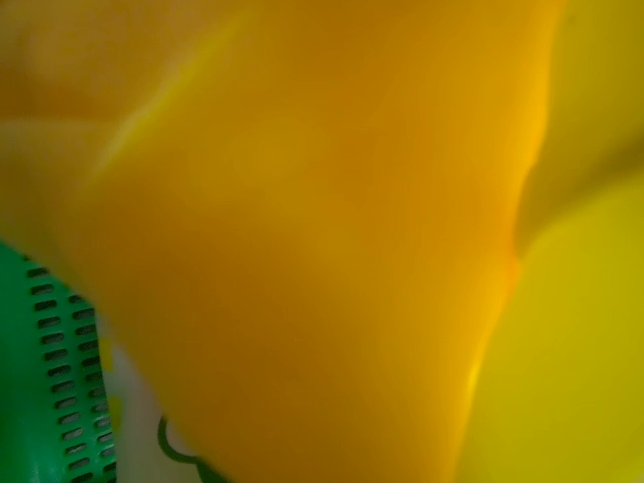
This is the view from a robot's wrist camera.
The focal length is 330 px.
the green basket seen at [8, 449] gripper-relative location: left by 14 cm / down by 4 cm / forward by 2 cm
